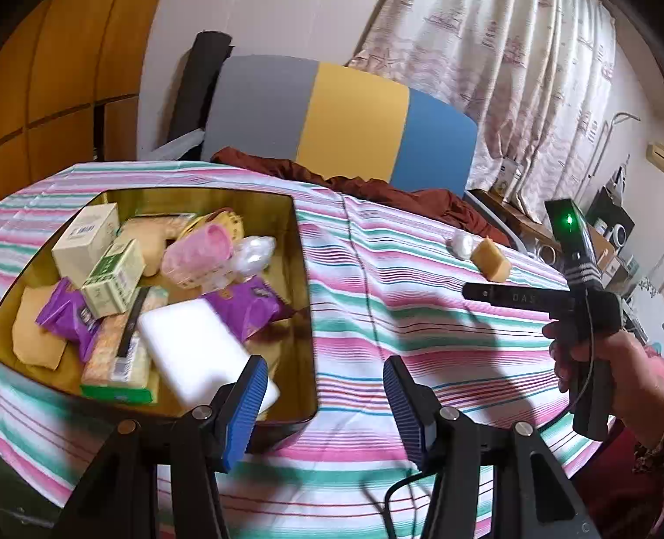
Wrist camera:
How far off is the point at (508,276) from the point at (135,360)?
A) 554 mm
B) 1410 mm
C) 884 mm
A
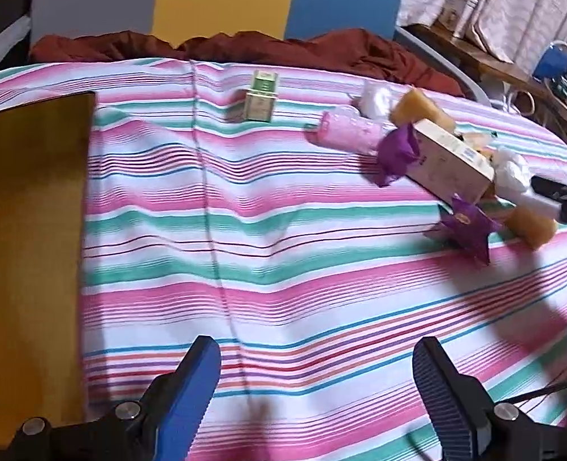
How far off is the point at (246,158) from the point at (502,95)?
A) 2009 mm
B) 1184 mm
B
